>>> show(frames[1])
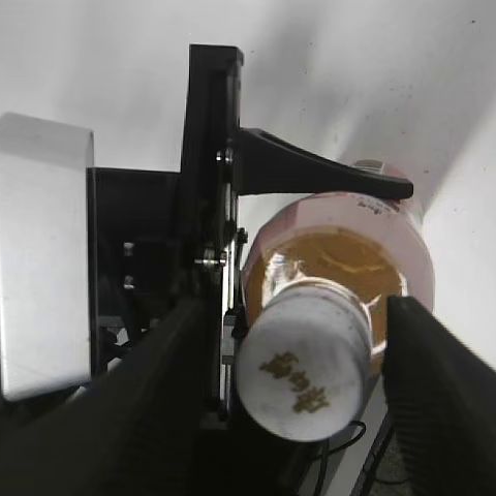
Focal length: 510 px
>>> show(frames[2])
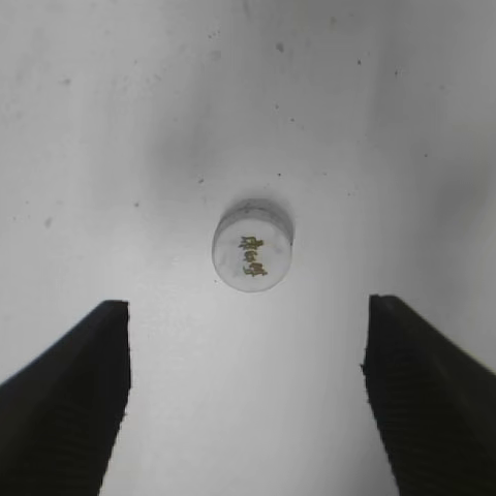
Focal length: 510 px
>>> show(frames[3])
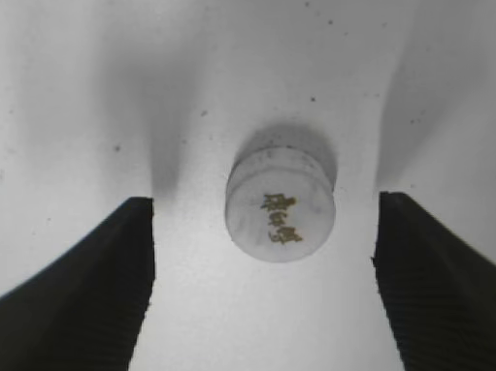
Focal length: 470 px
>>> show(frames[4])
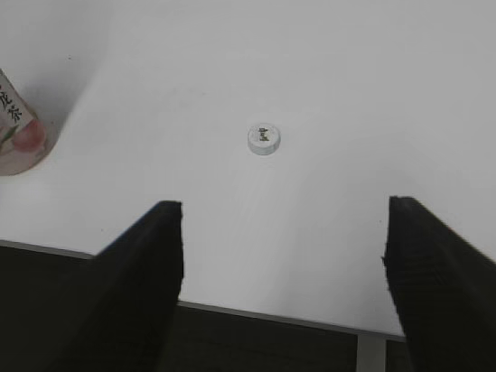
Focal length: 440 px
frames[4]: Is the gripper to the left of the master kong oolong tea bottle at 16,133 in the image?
Nope
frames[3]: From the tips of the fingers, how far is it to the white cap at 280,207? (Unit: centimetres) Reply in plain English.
0.7 cm.
